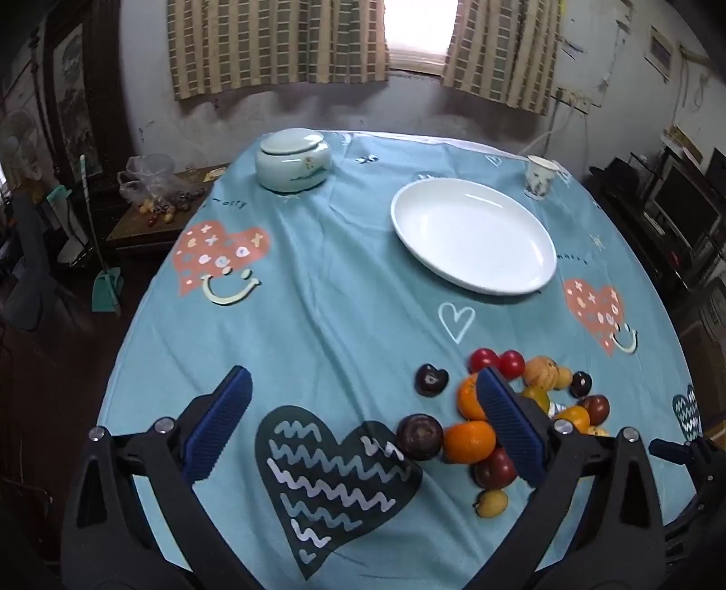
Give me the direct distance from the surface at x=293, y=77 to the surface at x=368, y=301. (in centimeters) 91.7
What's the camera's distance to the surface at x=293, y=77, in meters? 0.759
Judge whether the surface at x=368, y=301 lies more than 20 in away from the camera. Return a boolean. False
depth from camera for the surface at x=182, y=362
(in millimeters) 241
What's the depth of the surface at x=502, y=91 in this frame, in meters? 0.710
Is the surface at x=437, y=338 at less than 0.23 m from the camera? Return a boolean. False
